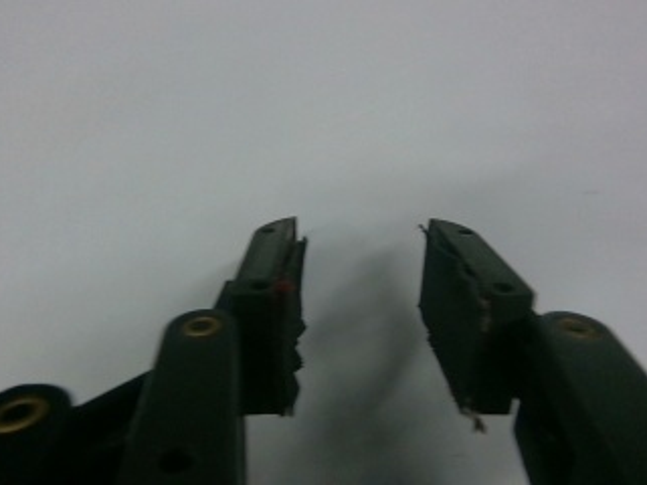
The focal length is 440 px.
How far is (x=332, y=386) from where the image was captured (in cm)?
10.9

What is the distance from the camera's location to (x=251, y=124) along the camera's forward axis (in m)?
0.154

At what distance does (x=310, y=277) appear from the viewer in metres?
0.123

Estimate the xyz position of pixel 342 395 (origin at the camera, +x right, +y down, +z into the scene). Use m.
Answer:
(0.005, 0.037, 0.108)

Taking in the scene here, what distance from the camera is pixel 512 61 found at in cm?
15.1

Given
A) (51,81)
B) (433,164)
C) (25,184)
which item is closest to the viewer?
(433,164)

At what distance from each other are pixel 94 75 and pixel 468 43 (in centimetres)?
15.0

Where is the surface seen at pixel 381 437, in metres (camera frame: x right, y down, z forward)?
(0.013, 0.045, 0.102)

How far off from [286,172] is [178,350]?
3.40 inches

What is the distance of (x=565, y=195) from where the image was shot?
124 millimetres

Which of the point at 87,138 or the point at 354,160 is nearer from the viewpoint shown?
the point at 354,160

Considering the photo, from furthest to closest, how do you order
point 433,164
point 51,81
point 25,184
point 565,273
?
point 51,81 > point 25,184 > point 433,164 > point 565,273

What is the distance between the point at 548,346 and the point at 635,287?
6.5 centimetres

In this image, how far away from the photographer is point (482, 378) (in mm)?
73

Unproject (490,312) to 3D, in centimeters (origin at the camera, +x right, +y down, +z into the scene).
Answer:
(2.7, 1.1, 7.0)

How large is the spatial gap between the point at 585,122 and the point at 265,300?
11.9cm

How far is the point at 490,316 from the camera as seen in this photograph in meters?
0.070

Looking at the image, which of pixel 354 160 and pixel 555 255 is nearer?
pixel 555 255

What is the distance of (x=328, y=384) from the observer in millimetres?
109

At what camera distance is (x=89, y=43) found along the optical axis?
0.194 metres

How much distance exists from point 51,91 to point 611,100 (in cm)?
21.0

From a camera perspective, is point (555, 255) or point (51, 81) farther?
point (51, 81)

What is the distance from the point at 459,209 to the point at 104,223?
0.113 m
